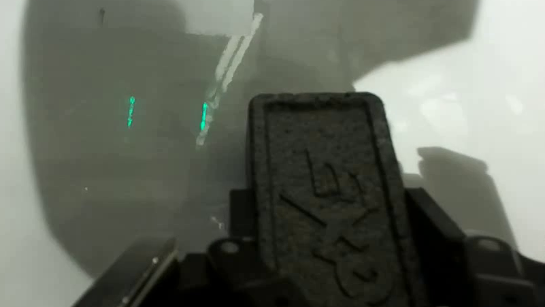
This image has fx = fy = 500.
Compared with the spot at pixel (252,254), is the spot at pixel (423,207) closer to the camera? (Y/N)
N.
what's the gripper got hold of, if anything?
it seems to have a dark grey block with raised markings between its jaws, though the block might be part of the gripper itself.
At what distance from the camera does the point near (330,184) appear in millimetres?
165 mm.
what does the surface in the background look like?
smooth, pale grey and white, with shadows
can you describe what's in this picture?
a dark grey block with a rounded rectangular top and raised markings sits close to the camera, between dark gripper parts. behind it is a smooth, pale grey and white surface with dark shadows across it. there are also two small green glowing marks and some whitish streaks on the left side.
